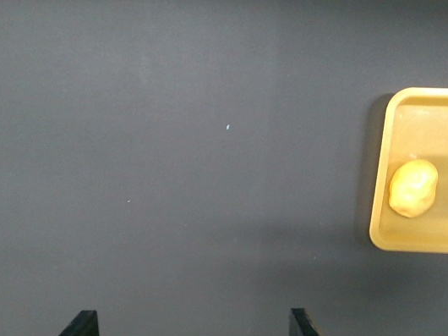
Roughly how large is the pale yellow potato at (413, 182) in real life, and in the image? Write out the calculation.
True size ≈ 9.1 cm
Edges: (411, 217), (415, 160)
Size in pixels = √((415 − 411)² + (217 − 160)²) = 57 px
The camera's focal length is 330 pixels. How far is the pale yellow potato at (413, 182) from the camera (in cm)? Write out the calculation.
Distance from the camera = focal length × true size / size in pixels = 330 × 9.1 / 57 = 52.7 cm
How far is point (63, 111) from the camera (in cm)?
55.7
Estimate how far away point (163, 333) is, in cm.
63.8
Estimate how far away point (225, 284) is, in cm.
61.0
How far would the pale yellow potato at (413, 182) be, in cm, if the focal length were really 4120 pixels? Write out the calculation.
Distance from the camera = focal length × true size / size in pixels = 4120 × 9.1 / 57 = 657.8 cm
